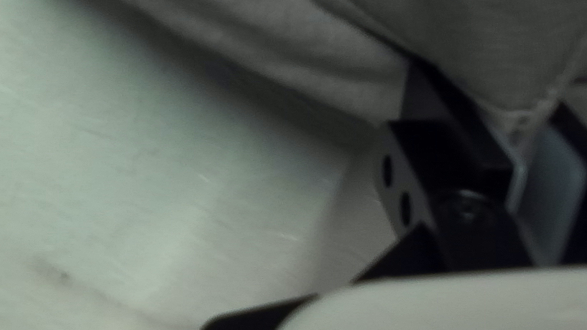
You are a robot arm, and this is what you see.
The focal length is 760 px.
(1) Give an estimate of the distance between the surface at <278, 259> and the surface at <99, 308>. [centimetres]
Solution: about 6.3cm
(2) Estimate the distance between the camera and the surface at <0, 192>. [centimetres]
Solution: about 23.1cm
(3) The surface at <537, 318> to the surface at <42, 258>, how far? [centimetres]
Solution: about 19.6cm
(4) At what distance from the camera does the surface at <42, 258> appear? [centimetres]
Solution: about 24.3cm
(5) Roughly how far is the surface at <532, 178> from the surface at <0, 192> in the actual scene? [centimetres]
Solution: about 16.6cm
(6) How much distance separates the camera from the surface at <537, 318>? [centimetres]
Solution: about 7.9cm
